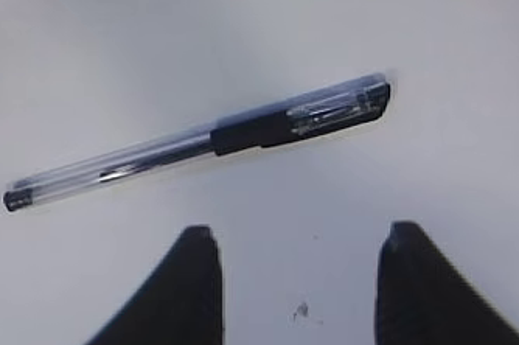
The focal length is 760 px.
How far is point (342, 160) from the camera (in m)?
0.287
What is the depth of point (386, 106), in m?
0.275
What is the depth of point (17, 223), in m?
0.299
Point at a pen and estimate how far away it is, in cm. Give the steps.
Position in the image: (355, 101)
Endpoints: (4, 204), (391, 92)
Apparent span = sqrt((391 - 4)^2 + (204 - 92)^2) = 403 px
Actual span: about 15.4 cm
Distance = focal length * actual span / apparent span = 760 * 15.4 / 403 = 29.0 cm
